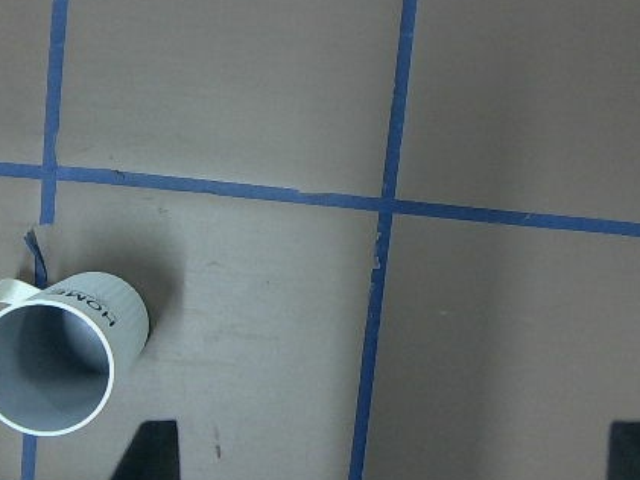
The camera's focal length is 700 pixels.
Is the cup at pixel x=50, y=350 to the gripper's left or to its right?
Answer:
left
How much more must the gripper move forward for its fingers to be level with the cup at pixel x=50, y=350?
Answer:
32.9cm
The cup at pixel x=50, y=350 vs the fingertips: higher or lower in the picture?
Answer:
higher
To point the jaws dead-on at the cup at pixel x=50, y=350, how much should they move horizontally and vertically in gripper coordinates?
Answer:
21.6cm to the left and 9.6cm down
